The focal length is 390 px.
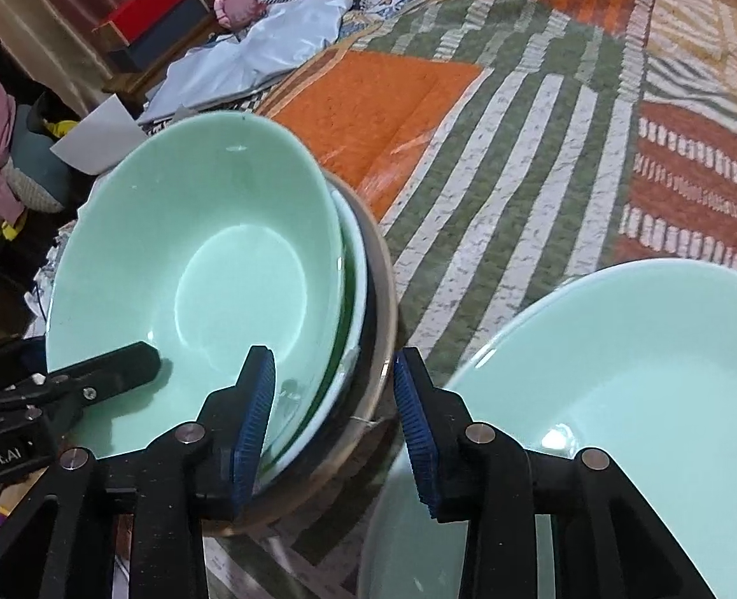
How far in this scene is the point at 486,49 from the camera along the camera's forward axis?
0.748 feet

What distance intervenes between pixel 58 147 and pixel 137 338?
63.8cm

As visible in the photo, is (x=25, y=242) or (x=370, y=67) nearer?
(x=370, y=67)

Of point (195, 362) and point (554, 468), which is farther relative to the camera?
point (195, 362)

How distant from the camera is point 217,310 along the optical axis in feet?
0.54

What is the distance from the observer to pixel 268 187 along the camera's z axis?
0.14 m

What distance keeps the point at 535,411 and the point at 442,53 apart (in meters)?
0.24

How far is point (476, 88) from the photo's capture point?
0.21 meters

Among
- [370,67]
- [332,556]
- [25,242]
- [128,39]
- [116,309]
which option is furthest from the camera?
[25,242]

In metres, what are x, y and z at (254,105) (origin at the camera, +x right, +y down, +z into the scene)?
(-0.180, -0.310, 0.560)

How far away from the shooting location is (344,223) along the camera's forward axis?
0.11m

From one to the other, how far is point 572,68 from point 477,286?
171 mm

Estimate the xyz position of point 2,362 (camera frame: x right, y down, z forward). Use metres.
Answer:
(-0.181, 0.038, 0.131)

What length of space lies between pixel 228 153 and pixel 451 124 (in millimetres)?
126

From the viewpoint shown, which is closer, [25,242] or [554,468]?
[554,468]

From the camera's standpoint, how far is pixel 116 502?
0.06 meters

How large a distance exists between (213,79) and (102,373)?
0.66 m

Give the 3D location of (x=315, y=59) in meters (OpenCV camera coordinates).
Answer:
(-0.040, -0.197, 0.279)

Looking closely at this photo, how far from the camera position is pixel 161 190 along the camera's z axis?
15.6 centimetres

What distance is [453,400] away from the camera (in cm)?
9.5

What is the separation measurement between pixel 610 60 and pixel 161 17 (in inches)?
40.28

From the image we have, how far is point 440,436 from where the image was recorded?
0.08m

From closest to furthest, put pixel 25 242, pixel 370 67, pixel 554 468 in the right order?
1. pixel 554 468
2. pixel 370 67
3. pixel 25 242
